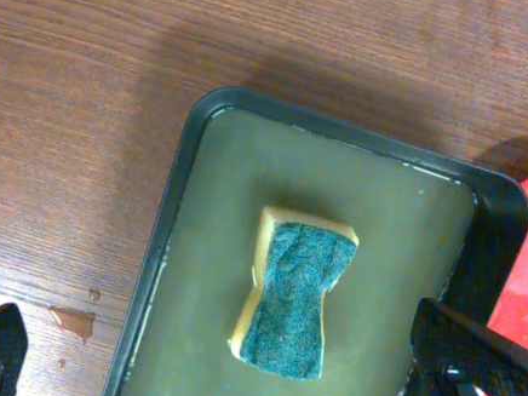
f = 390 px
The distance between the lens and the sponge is 21.7 centimeters.
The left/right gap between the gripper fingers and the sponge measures 4.8 centimeters to the right.
